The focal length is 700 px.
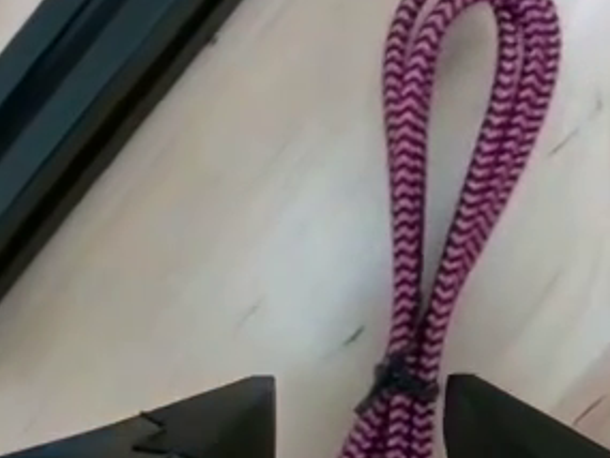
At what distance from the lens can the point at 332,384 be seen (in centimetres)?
13.0

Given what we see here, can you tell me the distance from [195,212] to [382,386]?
0.050 metres

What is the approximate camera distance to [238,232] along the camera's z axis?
0.137 m

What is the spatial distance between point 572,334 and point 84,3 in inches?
4.28

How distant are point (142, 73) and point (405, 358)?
0.071 metres

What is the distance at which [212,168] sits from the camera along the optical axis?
0.457ft

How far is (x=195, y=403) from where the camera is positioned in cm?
9.3

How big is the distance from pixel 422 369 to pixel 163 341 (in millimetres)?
51

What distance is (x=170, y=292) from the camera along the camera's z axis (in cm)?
13.7

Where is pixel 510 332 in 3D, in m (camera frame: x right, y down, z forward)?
(0.038, 0.019, 0.128)

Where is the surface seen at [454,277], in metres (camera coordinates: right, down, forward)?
(0.026, 0.009, 0.123)

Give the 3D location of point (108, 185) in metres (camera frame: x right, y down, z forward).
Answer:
(-0.040, -0.009, 0.141)

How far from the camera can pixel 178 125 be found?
0.142 m

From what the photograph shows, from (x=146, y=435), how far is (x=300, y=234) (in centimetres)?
6.6

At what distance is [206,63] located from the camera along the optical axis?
0.469 ft

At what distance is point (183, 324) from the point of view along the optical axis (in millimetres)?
135

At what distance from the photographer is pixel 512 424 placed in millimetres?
82

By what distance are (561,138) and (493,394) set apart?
60mm
